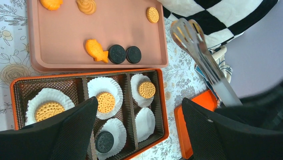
what's the side-to-side gap from the fingers to the white pleated paper liner @ (145, 123)
Measure in centimetres.
Answer: right by 1.1 centimeters
from the fingertips, is the smooth pink tray @ (67, 33) under 10 centimeters away
(1) Yes (2) No
Answer: (2)
what's the forward distance to the white pleated paper liner @ (145, 123) from the fingertips along the gripper's axis
(1) 15.5 centimeters (2) 9.3 centimeters (3) 3.3 centimeters (4) 5.6 centimeters
Answer: (2)
